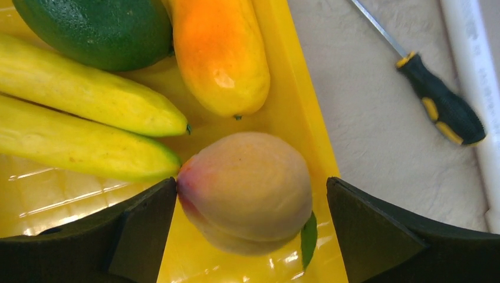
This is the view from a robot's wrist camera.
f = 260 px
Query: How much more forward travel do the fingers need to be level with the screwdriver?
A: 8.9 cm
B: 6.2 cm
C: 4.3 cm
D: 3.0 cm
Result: A
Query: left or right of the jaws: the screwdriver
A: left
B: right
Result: B
